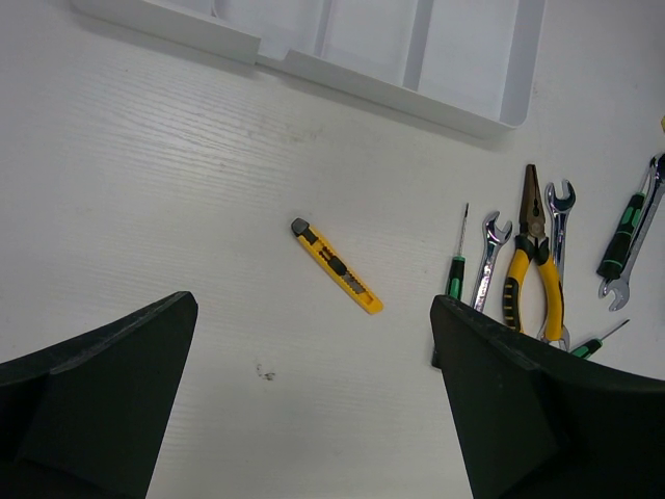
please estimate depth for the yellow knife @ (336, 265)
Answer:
320 mm
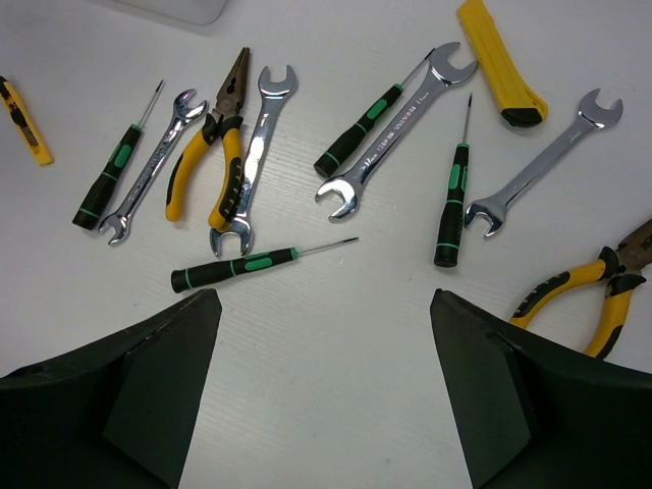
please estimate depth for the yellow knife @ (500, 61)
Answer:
316 mm
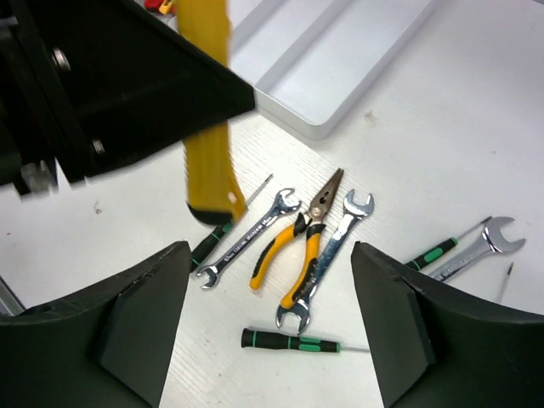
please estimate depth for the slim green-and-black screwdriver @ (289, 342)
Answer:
326 mm
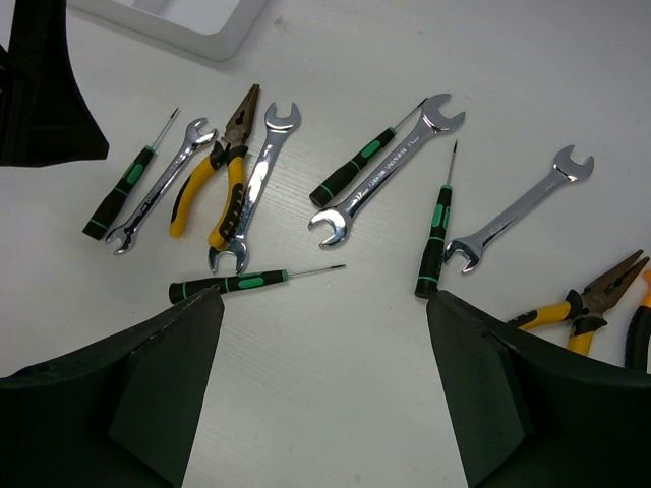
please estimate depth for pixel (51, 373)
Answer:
71 mm
